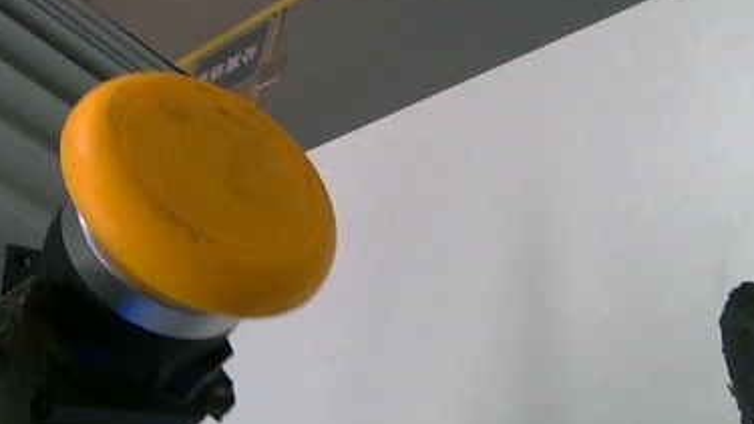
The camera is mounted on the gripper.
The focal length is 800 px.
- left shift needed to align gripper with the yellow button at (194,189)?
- Yep.
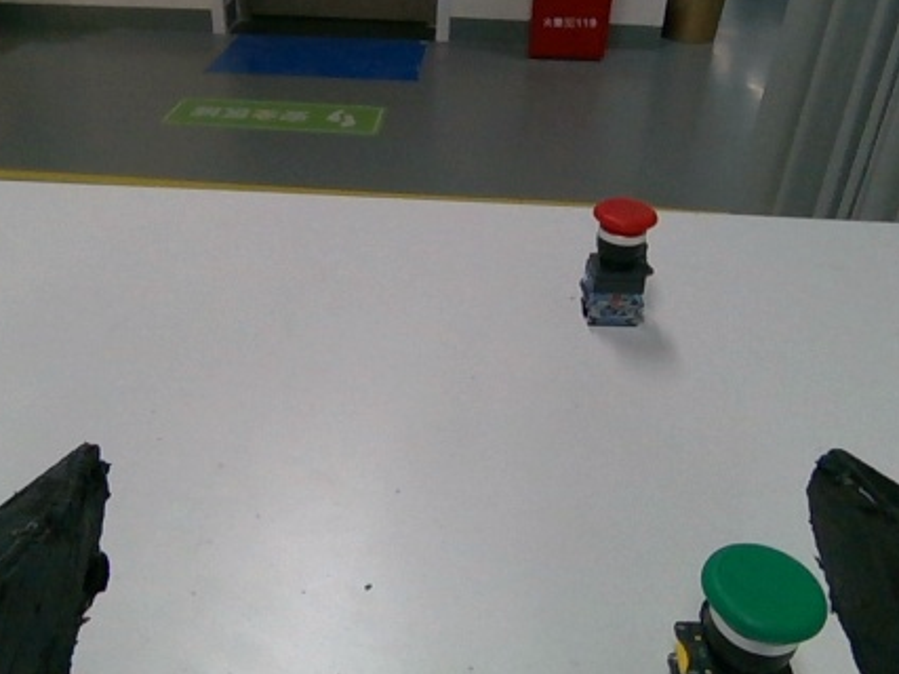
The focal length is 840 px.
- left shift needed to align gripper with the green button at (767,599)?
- Nope.
